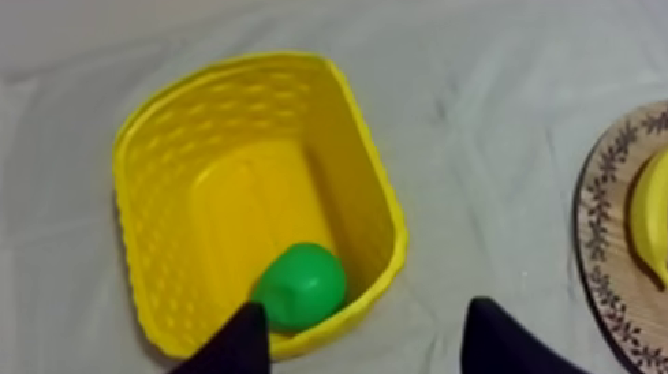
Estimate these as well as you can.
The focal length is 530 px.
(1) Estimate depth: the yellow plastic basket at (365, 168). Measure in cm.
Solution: 38.9 cm
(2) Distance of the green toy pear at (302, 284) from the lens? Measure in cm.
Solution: 38.7 cm
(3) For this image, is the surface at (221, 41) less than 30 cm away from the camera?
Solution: no
